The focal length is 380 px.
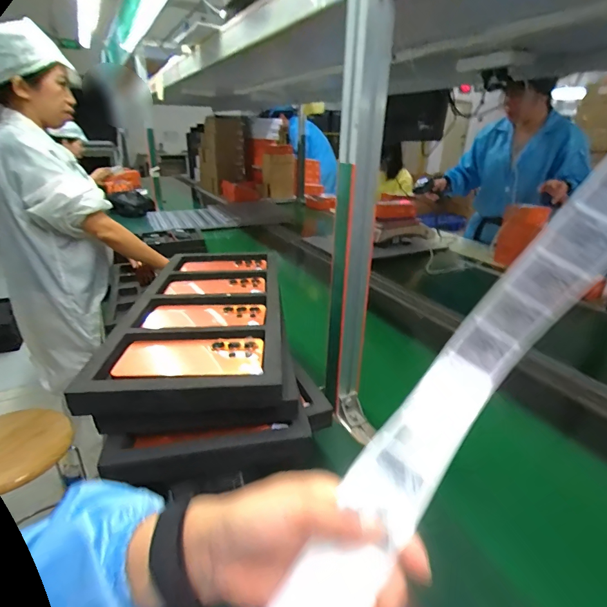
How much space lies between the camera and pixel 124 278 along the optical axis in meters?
1.15

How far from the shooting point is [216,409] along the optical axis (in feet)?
1.33

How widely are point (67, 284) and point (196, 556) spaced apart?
37.28 inches

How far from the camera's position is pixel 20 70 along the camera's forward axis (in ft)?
2.53

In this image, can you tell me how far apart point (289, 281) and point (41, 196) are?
1451mm

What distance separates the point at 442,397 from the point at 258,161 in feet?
8.14

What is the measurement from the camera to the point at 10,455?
92.0 cm

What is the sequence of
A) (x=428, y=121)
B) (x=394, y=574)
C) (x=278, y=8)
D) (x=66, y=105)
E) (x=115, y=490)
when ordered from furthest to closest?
(x=428, y=121) > (x=66, y=105) > (x=278, y=8) > (x=115, y=490) > (x=394, y=574)

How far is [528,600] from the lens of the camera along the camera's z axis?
790mm

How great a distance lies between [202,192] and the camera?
2.74m

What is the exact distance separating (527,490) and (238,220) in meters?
1.51

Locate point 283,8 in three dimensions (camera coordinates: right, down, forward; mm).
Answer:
(-40, -584, 751)

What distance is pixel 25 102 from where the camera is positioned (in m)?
0.89

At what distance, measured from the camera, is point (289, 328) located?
2.21 m

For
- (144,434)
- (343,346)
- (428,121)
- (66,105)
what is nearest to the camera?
(144,434)

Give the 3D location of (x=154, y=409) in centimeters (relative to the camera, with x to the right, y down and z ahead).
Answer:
(-15.6, 11.1, 39.8)

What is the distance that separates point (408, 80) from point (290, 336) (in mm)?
1429

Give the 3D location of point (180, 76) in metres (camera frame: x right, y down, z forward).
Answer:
(-0.396, -0.733, 1.226)

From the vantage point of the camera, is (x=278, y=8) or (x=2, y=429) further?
(x=2, y=429)

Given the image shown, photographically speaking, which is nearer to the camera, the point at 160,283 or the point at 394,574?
the point at 394,574

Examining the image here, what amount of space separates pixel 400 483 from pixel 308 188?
96.21 inches

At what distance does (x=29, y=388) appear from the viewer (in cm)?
161.6

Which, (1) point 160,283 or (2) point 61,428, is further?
(2) point 61,428
